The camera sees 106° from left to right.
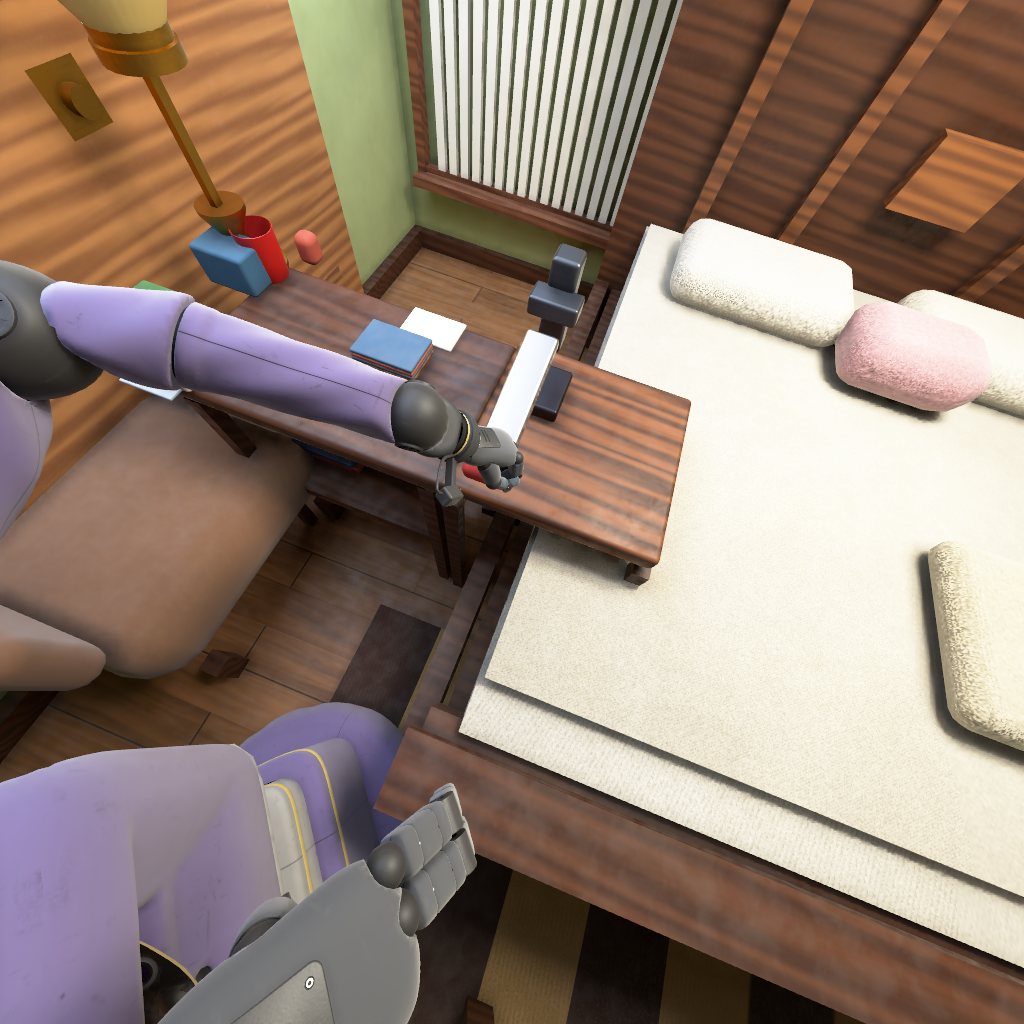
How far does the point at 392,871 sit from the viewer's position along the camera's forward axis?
0.172 m

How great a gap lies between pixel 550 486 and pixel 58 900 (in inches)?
27.64

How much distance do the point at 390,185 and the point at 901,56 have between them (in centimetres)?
185.6

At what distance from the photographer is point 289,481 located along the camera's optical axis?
108.2 centimetres

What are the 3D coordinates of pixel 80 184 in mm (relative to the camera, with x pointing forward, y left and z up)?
(818, 914, 693)

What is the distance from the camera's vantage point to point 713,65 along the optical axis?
1.101m

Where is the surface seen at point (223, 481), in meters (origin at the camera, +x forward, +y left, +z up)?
(1.010, 0.755, 0.080)

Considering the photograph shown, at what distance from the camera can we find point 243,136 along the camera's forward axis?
1090 millimetres

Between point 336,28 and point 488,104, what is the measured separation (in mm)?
569

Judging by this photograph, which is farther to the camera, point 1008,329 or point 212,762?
point 1008,329

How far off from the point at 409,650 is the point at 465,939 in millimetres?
753

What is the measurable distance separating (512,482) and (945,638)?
0.978 m

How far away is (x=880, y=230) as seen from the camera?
1270 mm

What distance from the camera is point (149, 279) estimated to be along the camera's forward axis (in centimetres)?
99.8

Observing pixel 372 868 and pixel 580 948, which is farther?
pixel 580 948

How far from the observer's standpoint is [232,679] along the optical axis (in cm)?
123.9

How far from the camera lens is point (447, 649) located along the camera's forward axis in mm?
1006

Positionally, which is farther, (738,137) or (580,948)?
(738,137)

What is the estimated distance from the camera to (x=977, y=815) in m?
0.708

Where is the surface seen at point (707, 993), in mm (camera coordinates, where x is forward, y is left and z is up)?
(1024, -518, -1276)

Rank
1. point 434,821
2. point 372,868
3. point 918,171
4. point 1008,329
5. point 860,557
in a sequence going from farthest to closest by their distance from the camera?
point 1008,329 → point 918,171 → point 860,557 → point 434,821 → point 372,868

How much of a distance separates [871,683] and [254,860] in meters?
1.090

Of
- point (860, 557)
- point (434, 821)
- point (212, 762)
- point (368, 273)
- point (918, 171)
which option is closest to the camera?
point (434, 821)
